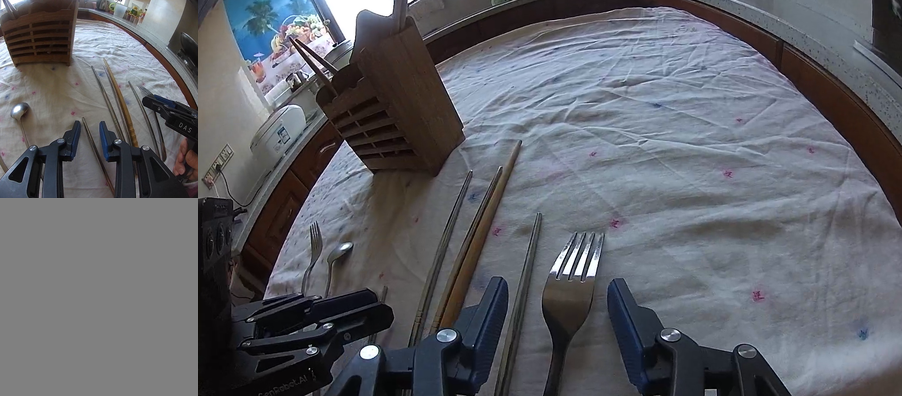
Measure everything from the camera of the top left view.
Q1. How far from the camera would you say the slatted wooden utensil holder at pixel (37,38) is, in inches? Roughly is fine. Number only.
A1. 4

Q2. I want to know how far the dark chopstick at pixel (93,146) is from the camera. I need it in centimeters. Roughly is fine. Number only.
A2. 11

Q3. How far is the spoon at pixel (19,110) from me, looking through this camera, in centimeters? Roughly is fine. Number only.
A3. 10

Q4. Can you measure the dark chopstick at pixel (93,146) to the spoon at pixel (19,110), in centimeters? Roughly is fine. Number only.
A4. 12

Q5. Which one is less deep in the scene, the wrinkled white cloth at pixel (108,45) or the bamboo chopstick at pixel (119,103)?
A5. bamboo chopstick

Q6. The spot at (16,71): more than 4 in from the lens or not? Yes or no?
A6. yes

